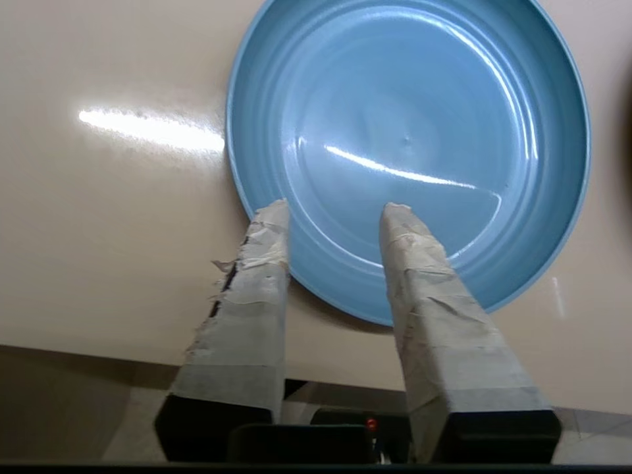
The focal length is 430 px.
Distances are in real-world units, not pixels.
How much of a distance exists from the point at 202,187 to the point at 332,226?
7.1 cm

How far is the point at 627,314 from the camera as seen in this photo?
0.28 metres

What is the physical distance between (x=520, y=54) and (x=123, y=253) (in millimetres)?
244

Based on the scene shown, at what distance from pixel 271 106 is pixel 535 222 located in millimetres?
161

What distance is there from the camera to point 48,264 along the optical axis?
0.652ft

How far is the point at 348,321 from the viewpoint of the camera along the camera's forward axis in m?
0.23

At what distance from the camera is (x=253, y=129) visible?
0.695 feet

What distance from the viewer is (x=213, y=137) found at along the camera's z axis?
219 mm

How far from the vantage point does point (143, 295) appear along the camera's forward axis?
20.9 cm

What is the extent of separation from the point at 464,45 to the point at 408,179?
0.276ft

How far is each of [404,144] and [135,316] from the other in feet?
0.56

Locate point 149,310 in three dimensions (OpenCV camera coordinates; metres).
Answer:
(-0.083, 0.037, 0.209)

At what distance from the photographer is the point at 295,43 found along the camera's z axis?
22.1 centimetres

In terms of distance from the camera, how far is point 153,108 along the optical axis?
21.2cm

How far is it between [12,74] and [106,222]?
0.08 meters

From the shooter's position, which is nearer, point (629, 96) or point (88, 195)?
point (88, 195)

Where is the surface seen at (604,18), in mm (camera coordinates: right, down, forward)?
(184, -139, 280)

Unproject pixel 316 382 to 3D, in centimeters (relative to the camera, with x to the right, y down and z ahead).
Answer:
(0.0, 8.0, 23.4)

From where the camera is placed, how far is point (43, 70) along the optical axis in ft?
0.66

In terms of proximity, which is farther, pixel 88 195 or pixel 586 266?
pixel 586 266

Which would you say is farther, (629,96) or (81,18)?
(629,96)
